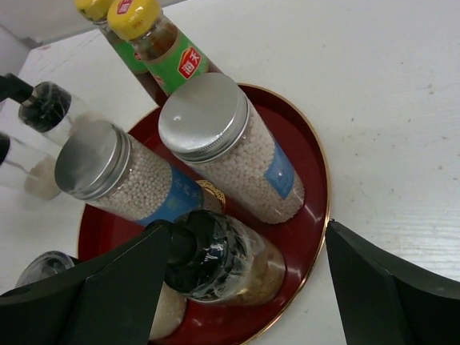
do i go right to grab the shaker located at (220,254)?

No.

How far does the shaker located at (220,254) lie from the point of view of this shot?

19.5 centimeters or so.

